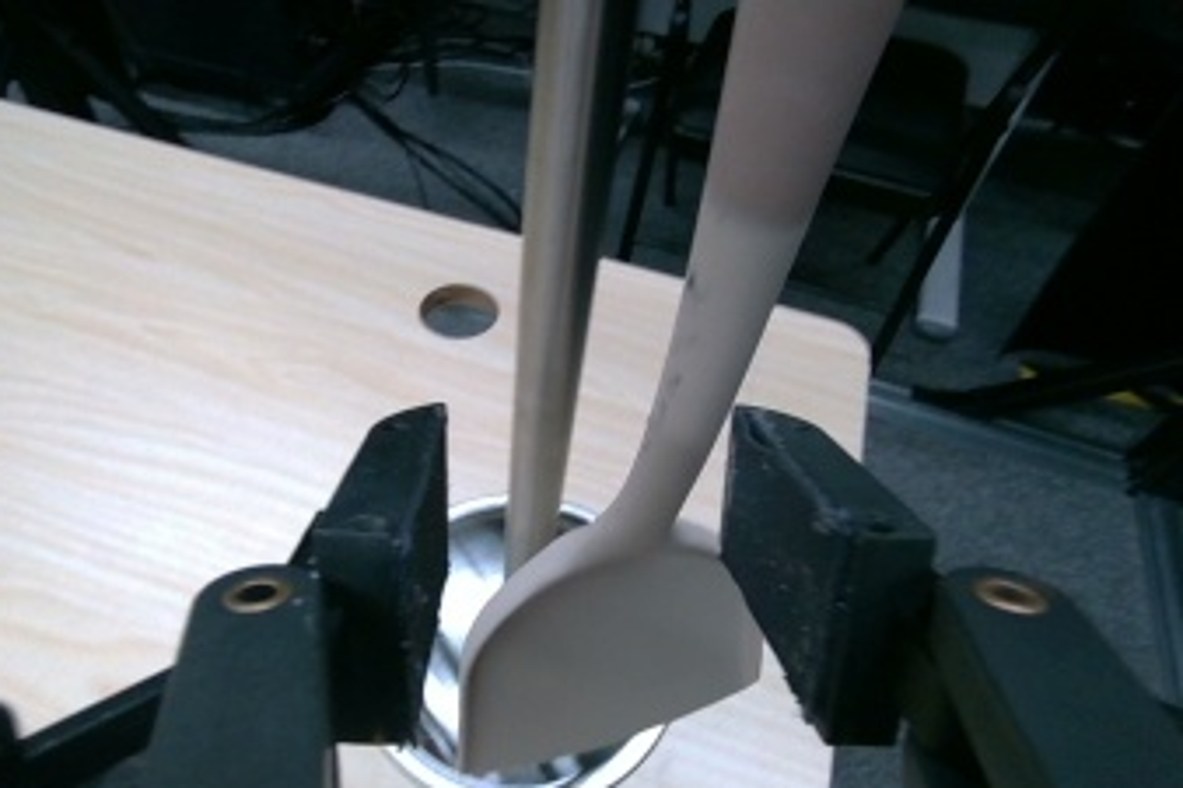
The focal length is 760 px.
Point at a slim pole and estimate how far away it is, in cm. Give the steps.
Position in the image: (565, 264)
Endpoints: (521, 278), (594, 288)
Size in pixels = sqrt((594 - 521)**2 + (288 - 278)**2) = 74 px
Physical size ~ 1.7 cm
Distance = focal length * physical size / size in pixels = 760 * 1.7 / 74 = 17.5 cm
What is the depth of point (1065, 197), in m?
1.66
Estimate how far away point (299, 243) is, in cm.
51.2
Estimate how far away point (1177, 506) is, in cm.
114.8
